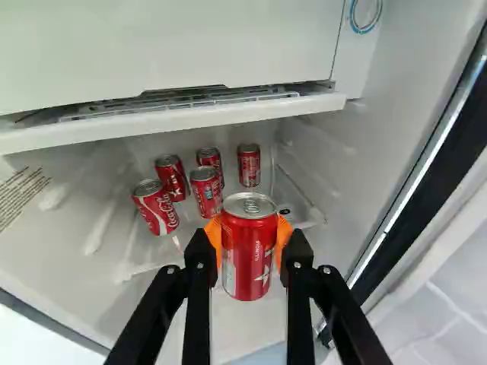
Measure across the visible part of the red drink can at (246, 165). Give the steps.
Physical size ~ 5.9 cm
Opposite edges: (238, 165), (259, 165)
Size in the image = 259 - 238 = 21 px
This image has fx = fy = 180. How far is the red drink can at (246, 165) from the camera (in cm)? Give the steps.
Distance from the camera = focal length * physical size / size in the image = 180 * 5.9 / 21 = 50.6 cm
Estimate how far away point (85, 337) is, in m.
0.240
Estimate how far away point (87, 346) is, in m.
0.242
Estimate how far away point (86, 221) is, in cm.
25.7
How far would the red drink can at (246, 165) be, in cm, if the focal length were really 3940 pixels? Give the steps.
Distance from the camera = focal length * physical size / size in the image = 3940 * 5.9 / 21 = 1107.0 cm
